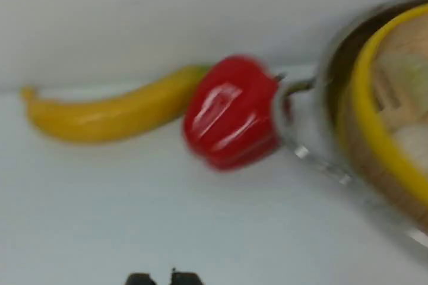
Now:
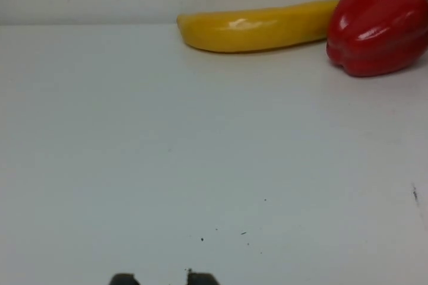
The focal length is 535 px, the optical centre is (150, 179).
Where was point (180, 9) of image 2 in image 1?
[22, 80]
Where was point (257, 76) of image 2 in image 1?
[116, 177]
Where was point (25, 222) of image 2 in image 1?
out of view
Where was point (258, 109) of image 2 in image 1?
[118, 233]
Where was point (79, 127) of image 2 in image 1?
out of view
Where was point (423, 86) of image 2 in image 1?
[280, 178]
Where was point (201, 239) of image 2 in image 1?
out of view
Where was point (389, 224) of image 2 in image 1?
out of view
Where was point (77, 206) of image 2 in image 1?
out of view
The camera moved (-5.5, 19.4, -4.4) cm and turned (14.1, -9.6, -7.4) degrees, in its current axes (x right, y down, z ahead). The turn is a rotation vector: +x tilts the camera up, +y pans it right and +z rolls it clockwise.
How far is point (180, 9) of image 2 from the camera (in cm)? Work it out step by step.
Match in image 1: (22, 80)
Lens distortion: small
Corrected for the turn = (22, 80) rotated by (-14.1, 9.6, 7.4) degrees = (120, 204)
Disparity in y = 204 - 9 = 195 px
Pixels from centre = 204 - 179 = 25 px
Depth = (focal length * move down - pixels from centre * move ahead) / disparity = (535 * 19.4 - 25 * (-4.4)) / 195 = (10379 - (-110)) / 195 = 10489 / 195 = 53.8 cm
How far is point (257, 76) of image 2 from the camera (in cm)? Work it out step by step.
Match in image 1: (116, 177)
Lens distortion: small
Corrected for the turn = (116, 177) rotated by (-14.1, 9.6, 7.4) degrees = (198, 313)
Disparity in y = 313 - 76 = 237 px
Pixels from centre = 313 - 179 = 134 px
Depth = (focal length * move down - pixels from centre * move ahead) / disparity = (535 * 19.4 - 134 * (-4.4)) / 237 = (10379 - (-589.6)) / 237 = 10968.6 / 237 = 46.3 cm
